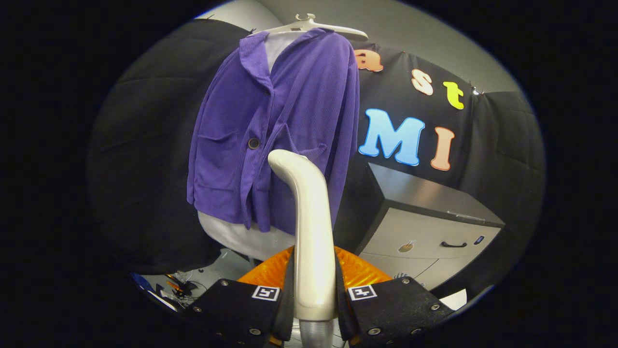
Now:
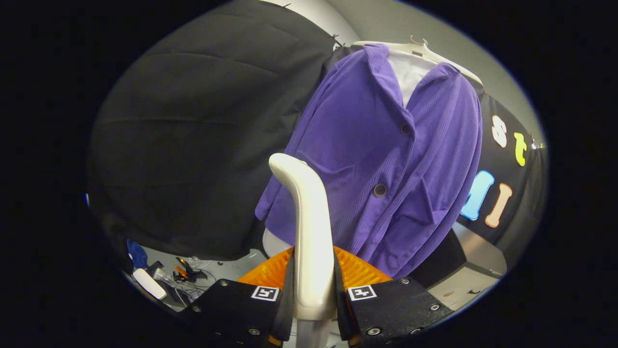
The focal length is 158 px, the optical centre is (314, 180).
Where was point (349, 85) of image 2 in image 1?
[227, 74]
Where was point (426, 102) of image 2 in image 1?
[286, 64]
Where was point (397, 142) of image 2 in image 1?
[260, 102]
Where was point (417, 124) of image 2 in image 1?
[277, 83]
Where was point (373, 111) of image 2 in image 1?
[242, 87]
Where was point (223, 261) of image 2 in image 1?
[202, 268]
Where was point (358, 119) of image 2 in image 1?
[233, 96]
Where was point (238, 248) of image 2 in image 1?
[207, 251]
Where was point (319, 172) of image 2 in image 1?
[215, 146]
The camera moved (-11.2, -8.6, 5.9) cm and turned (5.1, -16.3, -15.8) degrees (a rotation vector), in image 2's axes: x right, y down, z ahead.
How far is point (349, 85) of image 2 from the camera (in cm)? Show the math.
Match in image 1: (227, 74)
Lens distortion: too large to triangulate
Depth by eye ≈ 25.4 cm
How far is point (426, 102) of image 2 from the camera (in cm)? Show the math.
Match in image 1: (286, 64)
Lens distortion: too large to triangulate
Depth by eye ≈ 19.6 cm
